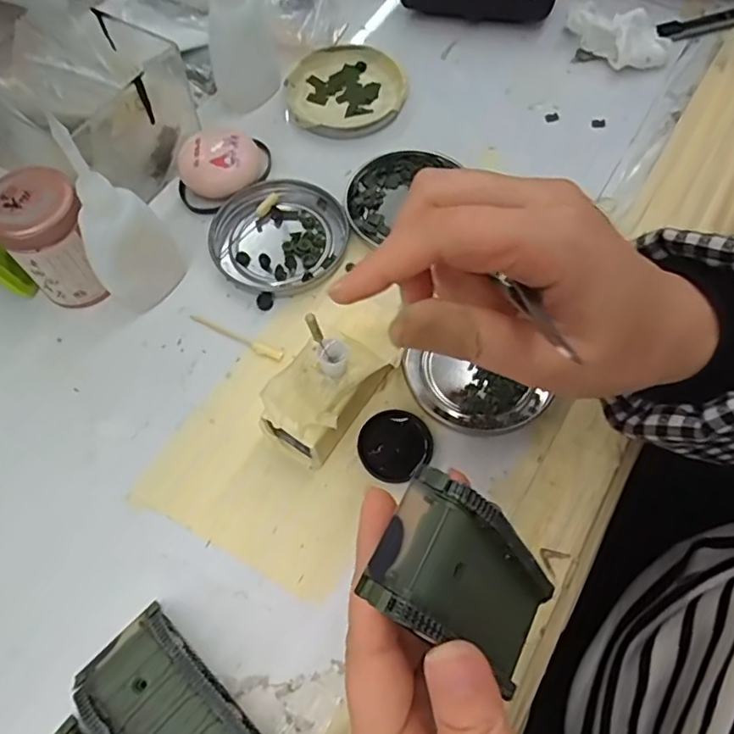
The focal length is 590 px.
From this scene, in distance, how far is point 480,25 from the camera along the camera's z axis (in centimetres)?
43.8

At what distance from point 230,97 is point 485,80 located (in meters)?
0.176

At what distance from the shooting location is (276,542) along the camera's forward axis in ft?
0.917

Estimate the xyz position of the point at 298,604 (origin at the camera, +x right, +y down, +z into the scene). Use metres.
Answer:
(-0.031, 0.107, 0.266)

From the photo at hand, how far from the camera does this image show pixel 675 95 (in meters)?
0.402

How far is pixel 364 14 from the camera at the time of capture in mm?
447

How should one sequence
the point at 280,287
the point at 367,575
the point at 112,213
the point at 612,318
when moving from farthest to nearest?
1. the point at 280,287
2. the point at 112,213
3. the point at 612,318
4. the point at 367,575

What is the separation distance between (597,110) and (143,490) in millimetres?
364

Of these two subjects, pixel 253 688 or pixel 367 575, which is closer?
pixel 367 575

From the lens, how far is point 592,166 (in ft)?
1.235

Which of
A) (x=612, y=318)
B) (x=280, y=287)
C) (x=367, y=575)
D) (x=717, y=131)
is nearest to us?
(x=367, y=575)

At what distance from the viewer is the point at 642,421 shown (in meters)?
0.253

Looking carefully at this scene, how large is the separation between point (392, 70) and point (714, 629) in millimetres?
374

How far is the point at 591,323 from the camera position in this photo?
0.199 metres

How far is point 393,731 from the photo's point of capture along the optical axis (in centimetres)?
17.5

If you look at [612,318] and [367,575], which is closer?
[367,575]

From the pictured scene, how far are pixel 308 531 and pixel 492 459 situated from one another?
0.314 feet

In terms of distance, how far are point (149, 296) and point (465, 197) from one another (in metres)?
0.206

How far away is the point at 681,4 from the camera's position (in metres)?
0.447

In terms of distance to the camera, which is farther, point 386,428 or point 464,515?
point 386,428

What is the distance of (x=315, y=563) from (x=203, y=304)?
15.6 centimetres

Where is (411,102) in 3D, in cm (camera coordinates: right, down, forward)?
(3.1, -18.3, 41.1)

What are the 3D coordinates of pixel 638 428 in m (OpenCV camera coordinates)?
(0.116, 0.026, 0.253)
